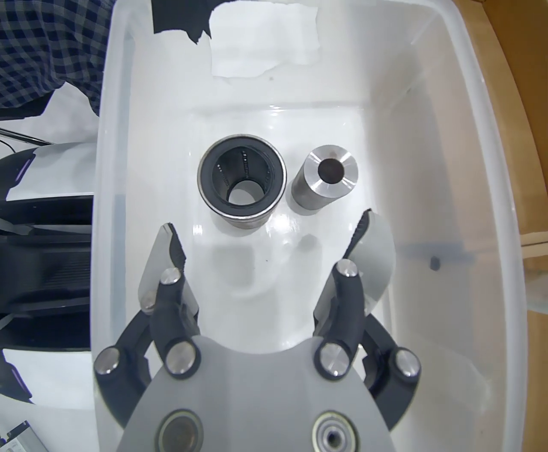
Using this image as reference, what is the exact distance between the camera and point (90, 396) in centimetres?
37.7

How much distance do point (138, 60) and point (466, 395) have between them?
0.272 metres

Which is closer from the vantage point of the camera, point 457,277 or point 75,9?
point 457,277

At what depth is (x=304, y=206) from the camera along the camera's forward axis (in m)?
0.180

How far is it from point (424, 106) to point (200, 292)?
0.218 metres

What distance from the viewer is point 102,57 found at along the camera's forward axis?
280 millimetres

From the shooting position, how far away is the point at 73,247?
1.520 feet

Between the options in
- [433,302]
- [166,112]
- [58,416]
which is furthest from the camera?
[58,416]

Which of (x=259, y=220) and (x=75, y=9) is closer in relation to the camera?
(x=259, y=220)

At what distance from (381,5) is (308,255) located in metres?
0.176

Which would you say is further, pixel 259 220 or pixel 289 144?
pixel 289 144

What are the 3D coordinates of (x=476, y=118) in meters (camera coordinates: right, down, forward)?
(0.112, -0.052, 0.094)

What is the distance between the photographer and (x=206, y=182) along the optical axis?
11.5 centimetres

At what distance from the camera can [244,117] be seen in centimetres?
19.4

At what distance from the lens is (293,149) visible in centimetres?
19.1

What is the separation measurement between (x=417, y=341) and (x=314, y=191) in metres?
0.135

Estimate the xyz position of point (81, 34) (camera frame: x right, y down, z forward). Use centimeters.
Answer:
(-23.2, -24.2, 24.0)

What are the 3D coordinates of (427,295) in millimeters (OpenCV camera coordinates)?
(113, 52, 132)

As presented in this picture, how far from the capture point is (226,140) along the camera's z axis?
0.119 m

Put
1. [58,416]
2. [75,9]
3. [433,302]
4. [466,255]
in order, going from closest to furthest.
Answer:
[466,255], [433,302], [75,9], [58,416]

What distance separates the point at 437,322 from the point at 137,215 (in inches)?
9.55

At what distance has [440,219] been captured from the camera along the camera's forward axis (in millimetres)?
120

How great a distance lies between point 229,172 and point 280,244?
7.6 centimetres
